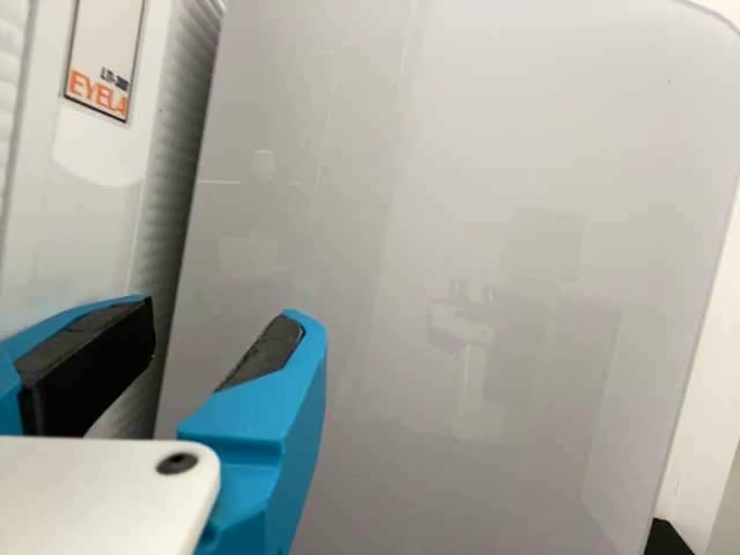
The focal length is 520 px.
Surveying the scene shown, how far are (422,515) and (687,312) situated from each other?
16.4 cm

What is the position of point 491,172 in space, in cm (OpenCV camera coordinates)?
(5.5, -4.7, 23.6)

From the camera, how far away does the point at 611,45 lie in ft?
0.753

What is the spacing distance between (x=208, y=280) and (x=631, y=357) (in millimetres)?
204

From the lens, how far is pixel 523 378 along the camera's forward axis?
0.252 m

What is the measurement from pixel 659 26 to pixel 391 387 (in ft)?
0.662

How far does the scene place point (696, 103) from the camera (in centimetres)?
23.4

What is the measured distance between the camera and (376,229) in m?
0.240

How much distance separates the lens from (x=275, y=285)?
9.53 inches

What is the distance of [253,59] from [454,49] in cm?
8.8

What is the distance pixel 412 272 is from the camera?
24.2 centimetres

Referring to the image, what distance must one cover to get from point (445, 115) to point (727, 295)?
54.4 centimetres

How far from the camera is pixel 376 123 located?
23.3cm

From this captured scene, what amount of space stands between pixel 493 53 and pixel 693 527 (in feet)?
2.227

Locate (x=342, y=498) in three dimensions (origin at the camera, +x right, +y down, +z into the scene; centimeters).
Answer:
(-1.4, 11.2, 26.5)

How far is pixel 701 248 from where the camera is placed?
24.8 centimetres

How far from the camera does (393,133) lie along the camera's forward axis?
0.234 meters

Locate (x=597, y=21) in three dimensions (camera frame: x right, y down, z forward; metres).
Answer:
(0.099, -0.111, 0.228)
